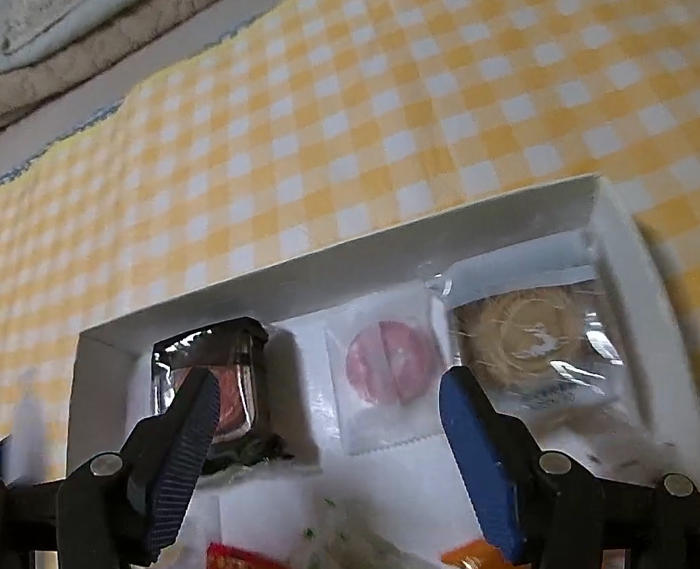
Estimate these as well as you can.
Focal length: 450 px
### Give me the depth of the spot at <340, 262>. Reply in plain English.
Estimated at 209 millimeters.

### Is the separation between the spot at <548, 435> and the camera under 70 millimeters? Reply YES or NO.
NO.

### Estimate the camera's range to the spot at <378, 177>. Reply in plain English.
I'd say 258 millimeters.

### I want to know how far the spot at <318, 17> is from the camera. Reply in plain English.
Close to 328 millimeters.

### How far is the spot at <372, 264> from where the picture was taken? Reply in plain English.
It's 210 millimeters away.

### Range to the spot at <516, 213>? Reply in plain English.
Somewhere near 185 millimeters.

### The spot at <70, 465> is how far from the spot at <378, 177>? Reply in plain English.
approx 255 millimeters

